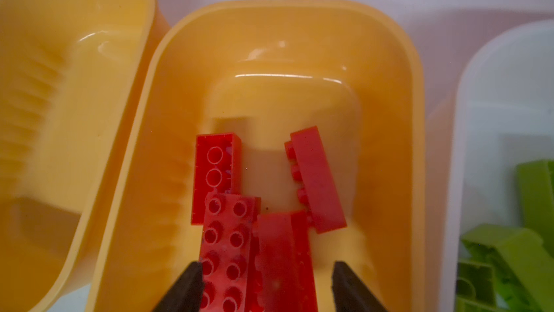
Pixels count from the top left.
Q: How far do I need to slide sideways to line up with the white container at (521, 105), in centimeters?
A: The lateral offset of the white container at (521, 105) from the gripper fingertips is 18.2 cm right.
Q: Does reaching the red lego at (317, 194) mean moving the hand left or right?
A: With respect to the fingers, the red lego at (317, 194) is located on the right.
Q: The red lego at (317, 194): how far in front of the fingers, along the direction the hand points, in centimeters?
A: Only counting the approach direction, the red lego at (317, 194) is forward of the fingertip plane by 5.2 cm.
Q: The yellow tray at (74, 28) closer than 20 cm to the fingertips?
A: no
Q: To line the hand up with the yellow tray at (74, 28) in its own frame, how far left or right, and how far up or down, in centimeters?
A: Aligning the claw with the yellow tray at (74, 28) in the tool frame takes 19.9 cm left and 8.7 cm up.
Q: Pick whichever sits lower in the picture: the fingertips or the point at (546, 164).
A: In the picture, the fingertips appear lower than the point at (546, 164).
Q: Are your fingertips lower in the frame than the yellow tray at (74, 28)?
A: Yes.
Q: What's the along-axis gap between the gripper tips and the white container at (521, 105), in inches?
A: Along where the gripper points, the separation between its tips and the white container at (521, 105) is 3.4 in.
